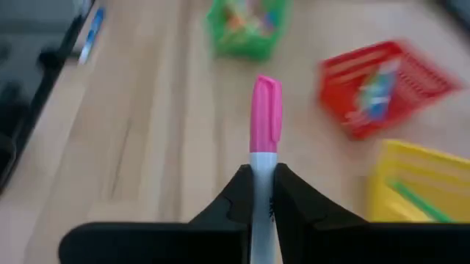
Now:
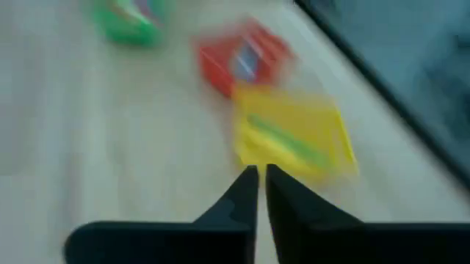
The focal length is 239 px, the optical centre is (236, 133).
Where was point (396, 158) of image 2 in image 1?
out of view
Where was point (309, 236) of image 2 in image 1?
on the gripper
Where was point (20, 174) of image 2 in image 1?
[144, 195]
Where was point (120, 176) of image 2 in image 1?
hidden
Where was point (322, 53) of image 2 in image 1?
out of view
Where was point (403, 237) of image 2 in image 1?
on the gripper
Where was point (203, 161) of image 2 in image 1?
hidden
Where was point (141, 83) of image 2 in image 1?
hidden
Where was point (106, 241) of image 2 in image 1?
on the gripper
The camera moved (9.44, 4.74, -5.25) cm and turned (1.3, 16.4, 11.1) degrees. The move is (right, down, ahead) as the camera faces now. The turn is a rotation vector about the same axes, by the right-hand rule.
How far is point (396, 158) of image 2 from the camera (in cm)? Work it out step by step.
Match in image 1: out of view, so can't triangulate
Depth ≈ 39.7 cm
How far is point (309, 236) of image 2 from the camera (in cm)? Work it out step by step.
Match in image 1: it moves with the camera, so can't triangulate
Depth ≈ 5.5 cm
